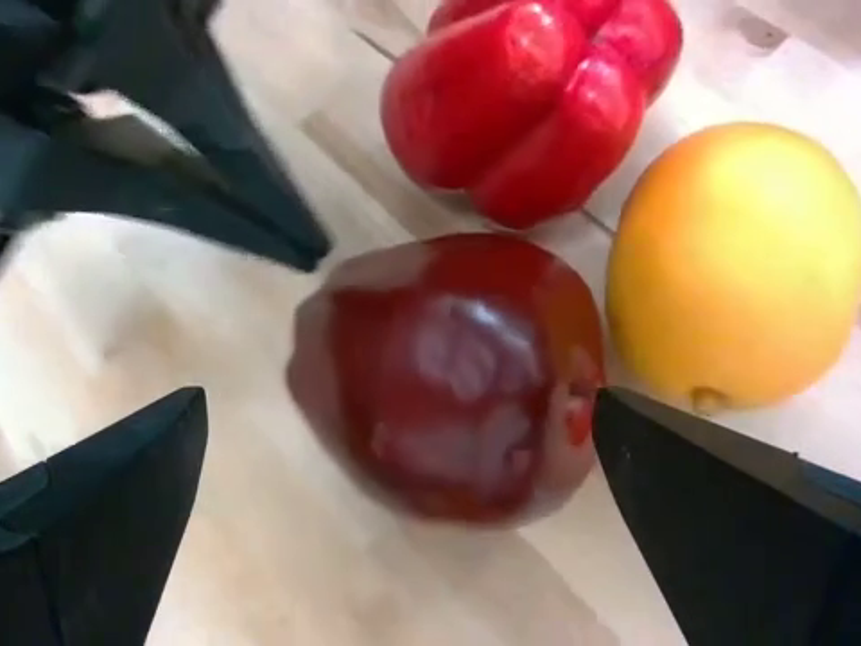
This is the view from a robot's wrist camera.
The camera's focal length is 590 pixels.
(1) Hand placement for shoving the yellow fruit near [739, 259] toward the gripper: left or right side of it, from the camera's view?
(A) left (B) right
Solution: (B)
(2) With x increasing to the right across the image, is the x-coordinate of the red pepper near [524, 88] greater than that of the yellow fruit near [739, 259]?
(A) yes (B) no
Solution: (B)
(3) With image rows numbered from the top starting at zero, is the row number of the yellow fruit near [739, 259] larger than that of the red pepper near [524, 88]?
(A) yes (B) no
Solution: (A)
